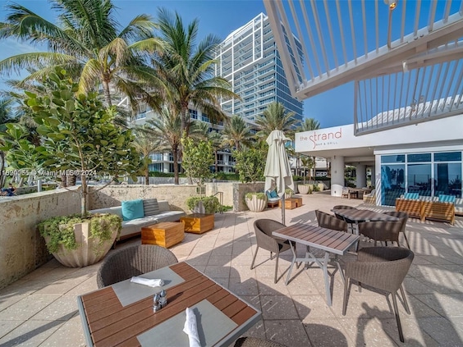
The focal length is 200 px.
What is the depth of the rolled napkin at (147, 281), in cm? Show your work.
Edges: (130, 280), (163, 283)
Actual span ≈ 31.0 cm
Apparent span = √((163 - 130)² + (283 - 280)²) = 33 px
Distance from the camera = focal length · actual span / apparent span = 200 · 31.0 / 33 = 187.9 cm
